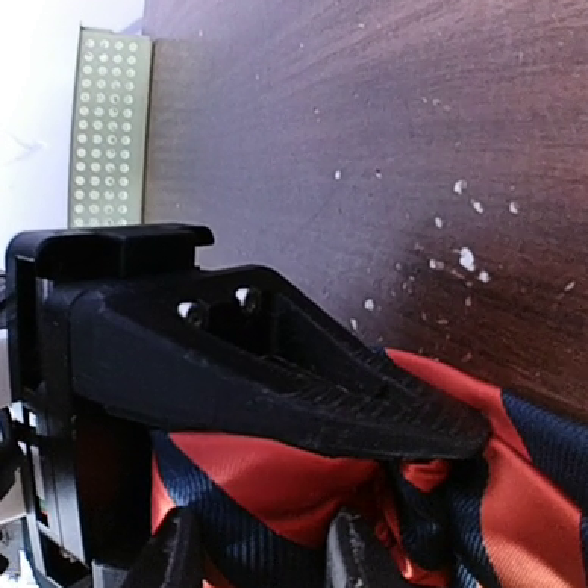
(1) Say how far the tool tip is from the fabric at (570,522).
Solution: Around 5.7 centimetres.
